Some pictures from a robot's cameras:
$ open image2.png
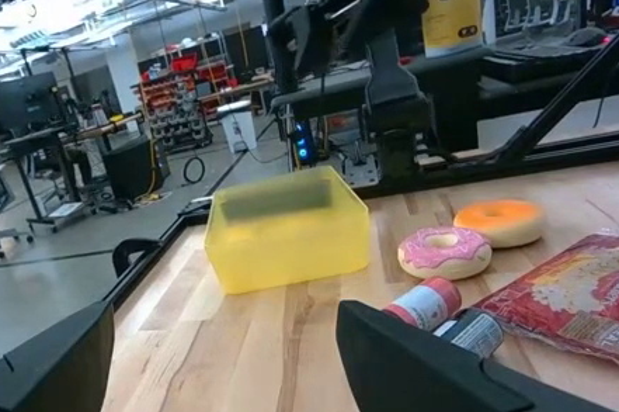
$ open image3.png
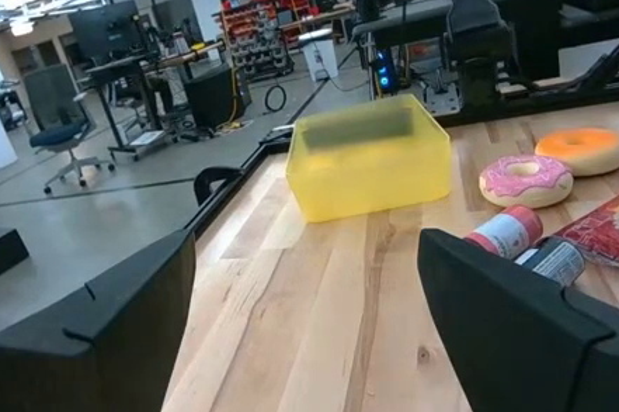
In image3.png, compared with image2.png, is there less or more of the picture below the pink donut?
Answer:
more
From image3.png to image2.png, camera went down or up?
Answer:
up
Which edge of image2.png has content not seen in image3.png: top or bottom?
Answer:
top
